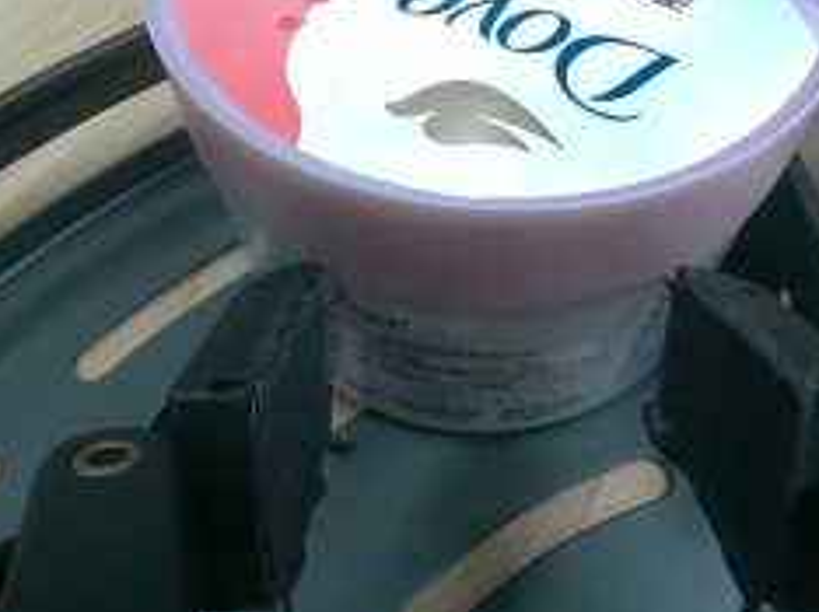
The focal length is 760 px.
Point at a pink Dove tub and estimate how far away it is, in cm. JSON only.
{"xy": [505, 68], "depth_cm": 9.1}
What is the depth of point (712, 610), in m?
0.125
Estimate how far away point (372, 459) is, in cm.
13.9
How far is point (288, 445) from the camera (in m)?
0.078
